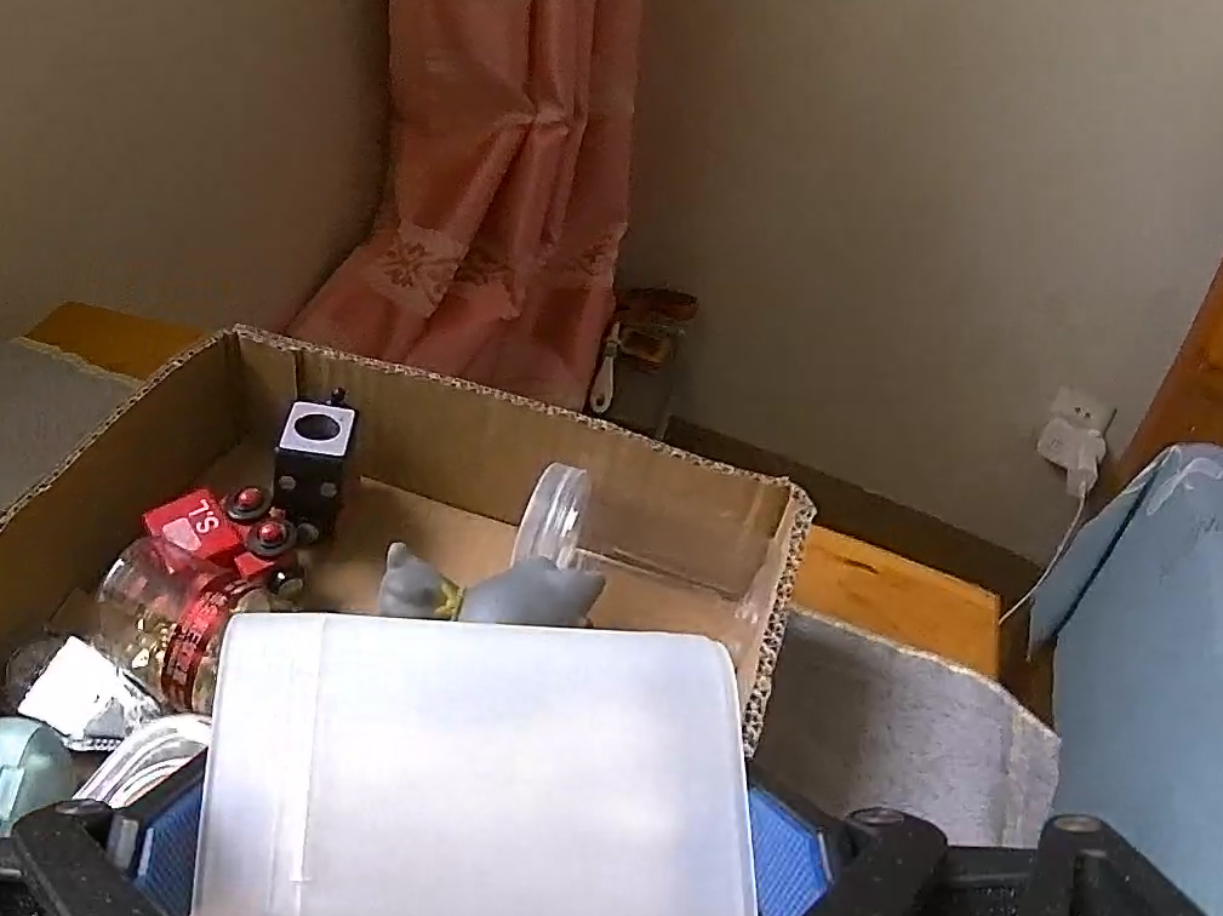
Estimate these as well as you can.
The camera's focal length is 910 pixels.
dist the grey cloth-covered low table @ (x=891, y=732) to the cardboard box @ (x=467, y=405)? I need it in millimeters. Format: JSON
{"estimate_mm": 215}
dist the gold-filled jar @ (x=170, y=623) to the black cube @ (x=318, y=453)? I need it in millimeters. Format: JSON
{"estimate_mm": 82}
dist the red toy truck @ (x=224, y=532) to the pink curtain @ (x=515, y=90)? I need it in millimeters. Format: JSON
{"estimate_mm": 607}
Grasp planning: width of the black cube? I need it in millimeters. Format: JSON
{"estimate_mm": 28}
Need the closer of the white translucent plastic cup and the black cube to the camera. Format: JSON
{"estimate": "white translucent plastic cup"}
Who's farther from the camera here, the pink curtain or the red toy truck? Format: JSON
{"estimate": "pink curtain"}
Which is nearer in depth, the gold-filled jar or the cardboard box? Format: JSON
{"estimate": "gold-filled jar"}
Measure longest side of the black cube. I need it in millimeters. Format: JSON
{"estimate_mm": 49}
